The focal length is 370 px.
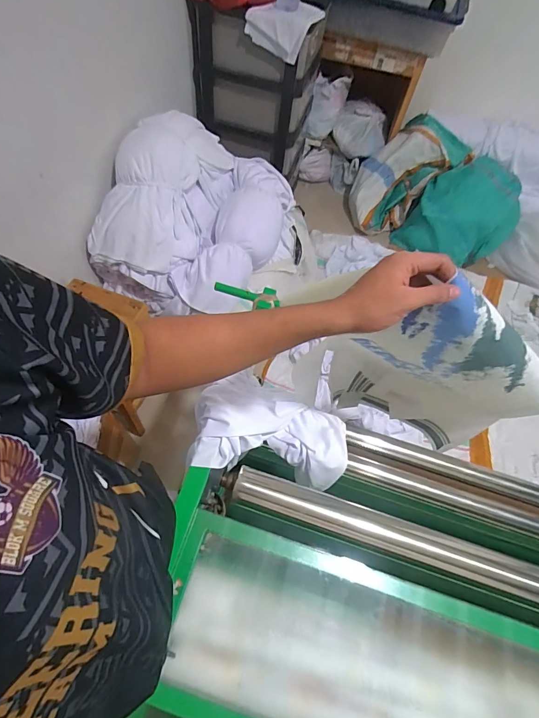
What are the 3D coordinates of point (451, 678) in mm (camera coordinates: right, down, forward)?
(357, 633, 726)

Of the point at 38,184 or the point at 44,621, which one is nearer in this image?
the point at 44,621

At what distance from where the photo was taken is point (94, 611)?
0.264 metres

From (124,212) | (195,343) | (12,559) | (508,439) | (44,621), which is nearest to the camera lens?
(12,559)

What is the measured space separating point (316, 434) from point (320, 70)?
1902 millimetres

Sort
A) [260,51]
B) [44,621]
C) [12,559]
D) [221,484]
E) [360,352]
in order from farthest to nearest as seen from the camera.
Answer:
[260,51] > [360,352] > [221,484] > [44,621] > [12,559]

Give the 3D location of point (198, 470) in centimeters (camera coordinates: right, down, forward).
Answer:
(-13.6, 21.3, 69.4)

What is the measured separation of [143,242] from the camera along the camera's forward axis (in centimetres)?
130.0

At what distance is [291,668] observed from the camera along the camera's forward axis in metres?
0.755

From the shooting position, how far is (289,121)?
179.9cm

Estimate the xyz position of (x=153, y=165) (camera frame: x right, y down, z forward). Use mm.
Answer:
(-386, -637, 1248)

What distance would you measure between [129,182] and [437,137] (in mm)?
1633

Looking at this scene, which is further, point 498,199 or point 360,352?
point 498,199

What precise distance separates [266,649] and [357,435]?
49.8 centimetres

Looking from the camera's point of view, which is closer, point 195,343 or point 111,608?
point 111,608

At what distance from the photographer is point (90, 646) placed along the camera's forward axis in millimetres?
265

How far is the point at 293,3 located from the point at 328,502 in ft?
5.605

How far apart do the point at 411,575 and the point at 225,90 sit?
186.2 cm

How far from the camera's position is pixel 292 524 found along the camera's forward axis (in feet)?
2.264

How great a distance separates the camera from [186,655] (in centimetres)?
75.0

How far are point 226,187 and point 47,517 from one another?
58.61 inches

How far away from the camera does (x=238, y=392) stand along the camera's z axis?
758 millimetres

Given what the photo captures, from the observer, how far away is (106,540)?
282 millimetres
